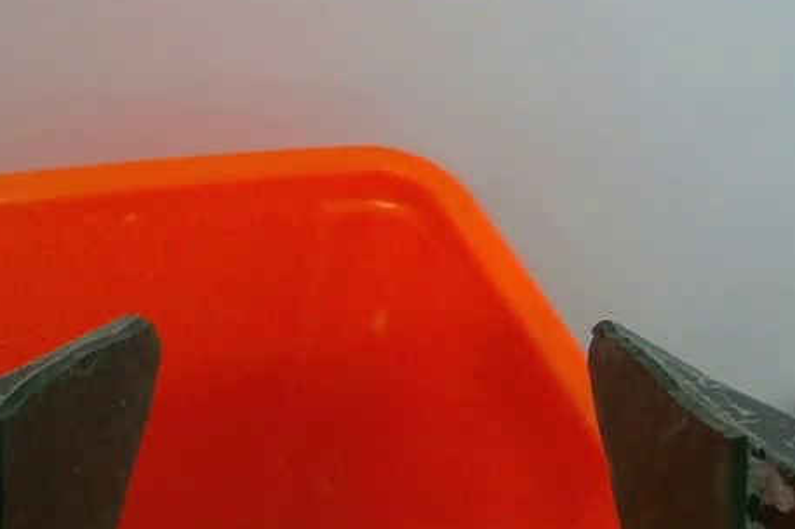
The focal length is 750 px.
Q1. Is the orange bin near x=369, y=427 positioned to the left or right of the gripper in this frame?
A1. Aligning the TCP with the orange bin near x=369, y=427 requires a shift to the left.

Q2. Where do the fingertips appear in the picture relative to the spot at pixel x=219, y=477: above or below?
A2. The fingertips appear above the spot at pixel x=219, y=477 in the picture.

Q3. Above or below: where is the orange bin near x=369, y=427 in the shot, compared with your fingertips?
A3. The orange bin near x=369, y=427 appears below the fingertips in the shot.

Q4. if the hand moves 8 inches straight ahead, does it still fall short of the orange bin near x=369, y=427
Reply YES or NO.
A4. NO.

